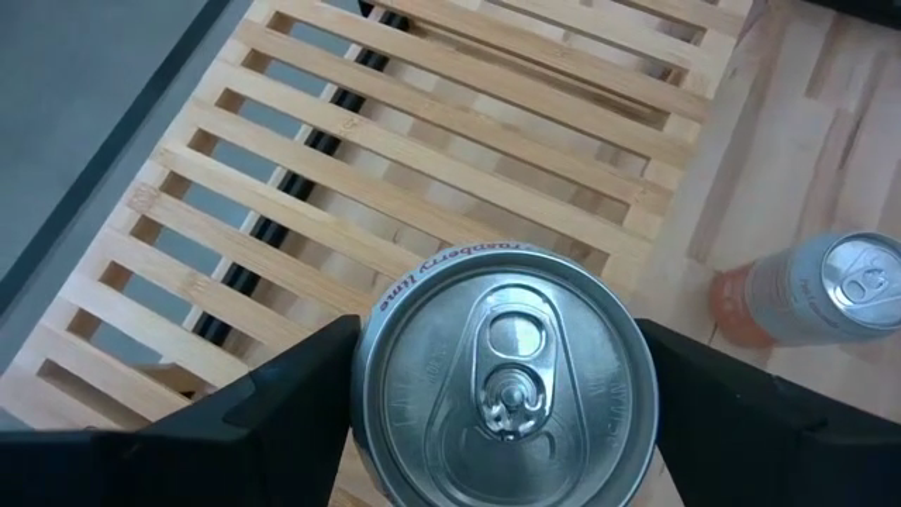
Prompt: If you covered the half of the photo that does show the lid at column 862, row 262, which half would stay visible, right or left?
Response: left

Prompt: Which vertical rule-of-thirds line is the lid nearer to: left or right?
Response: right

